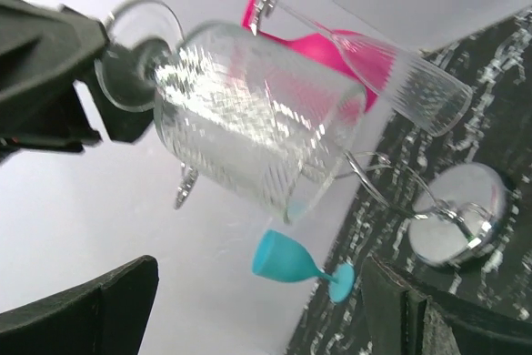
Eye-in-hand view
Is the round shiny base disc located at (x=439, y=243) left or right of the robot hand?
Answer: right
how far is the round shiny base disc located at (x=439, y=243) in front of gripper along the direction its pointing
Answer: 17.8 centimeters
